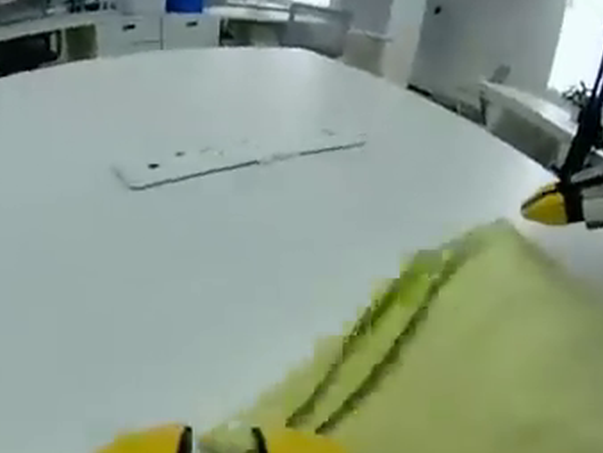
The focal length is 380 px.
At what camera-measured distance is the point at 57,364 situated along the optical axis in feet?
0.488

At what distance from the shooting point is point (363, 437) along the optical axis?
0.155m

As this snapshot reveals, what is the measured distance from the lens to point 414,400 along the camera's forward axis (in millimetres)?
177

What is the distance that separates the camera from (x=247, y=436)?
0.140 m

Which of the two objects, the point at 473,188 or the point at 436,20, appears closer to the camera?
the point at 473,188

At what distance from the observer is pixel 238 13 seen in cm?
243.4

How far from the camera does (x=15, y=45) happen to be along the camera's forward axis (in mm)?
1987

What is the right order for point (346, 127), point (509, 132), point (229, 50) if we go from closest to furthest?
point (346, 127), point (229, 50), point (509, 132)

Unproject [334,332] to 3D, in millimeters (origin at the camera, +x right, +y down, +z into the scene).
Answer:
(20, 60, 211)

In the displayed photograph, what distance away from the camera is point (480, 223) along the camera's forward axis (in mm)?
372

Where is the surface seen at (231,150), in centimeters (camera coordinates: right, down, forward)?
(-7.0, -7.9, 37.8)

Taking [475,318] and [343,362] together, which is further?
[475,318]

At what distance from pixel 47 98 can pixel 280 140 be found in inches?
14.70

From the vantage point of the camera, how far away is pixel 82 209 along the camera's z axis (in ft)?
0.834

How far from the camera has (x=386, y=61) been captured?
3.864 m

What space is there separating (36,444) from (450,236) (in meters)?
0.345

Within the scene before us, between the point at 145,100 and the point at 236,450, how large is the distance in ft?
1.575

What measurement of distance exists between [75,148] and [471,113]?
300.3 centimetres

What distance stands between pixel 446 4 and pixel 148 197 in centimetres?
502.3

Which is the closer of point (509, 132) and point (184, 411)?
point (184, 411)

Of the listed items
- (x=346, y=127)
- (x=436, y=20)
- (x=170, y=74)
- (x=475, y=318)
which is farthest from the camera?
(x=436, y=20)

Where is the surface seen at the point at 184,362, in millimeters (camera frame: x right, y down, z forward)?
(-57, 68, 171)

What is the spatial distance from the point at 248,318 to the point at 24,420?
13.2 cm
